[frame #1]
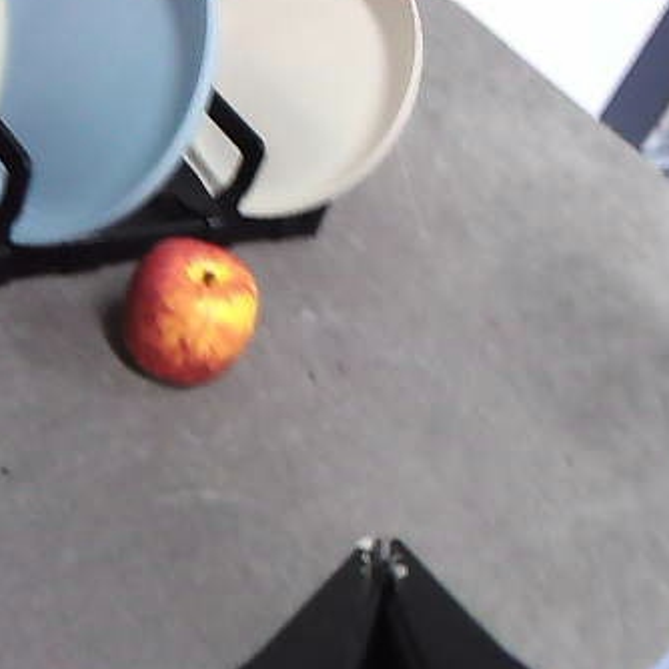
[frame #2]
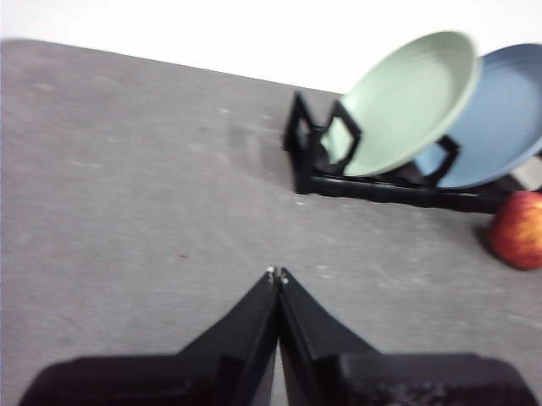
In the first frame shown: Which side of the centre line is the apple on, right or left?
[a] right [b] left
b
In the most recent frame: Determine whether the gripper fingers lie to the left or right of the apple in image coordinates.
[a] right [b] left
b
